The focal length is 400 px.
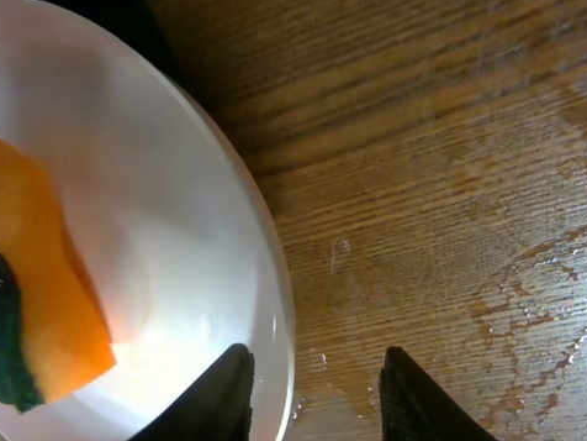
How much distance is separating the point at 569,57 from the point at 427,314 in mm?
97

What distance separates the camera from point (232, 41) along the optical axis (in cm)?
13.9

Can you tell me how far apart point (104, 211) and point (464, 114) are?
0.13m

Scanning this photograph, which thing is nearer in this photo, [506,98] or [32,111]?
[506,98]

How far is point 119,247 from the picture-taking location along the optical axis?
0.519 ft

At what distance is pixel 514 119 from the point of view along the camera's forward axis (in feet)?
0.41

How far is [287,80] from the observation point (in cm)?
13.8

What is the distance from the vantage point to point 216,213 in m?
0.14

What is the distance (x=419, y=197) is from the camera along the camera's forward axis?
13.8 cm

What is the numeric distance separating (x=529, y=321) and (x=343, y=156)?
0.09 metres

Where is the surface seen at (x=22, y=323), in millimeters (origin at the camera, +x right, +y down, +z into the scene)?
(-90, 34, 137)

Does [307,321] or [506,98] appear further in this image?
[307,321]

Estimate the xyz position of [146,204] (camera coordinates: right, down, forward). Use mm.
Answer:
(-54, -6, 150)

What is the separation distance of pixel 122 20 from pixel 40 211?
7.3cm

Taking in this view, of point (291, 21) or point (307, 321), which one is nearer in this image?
point (291, 21)

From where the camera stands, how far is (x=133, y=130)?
143mm

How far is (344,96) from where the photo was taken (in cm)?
13.5
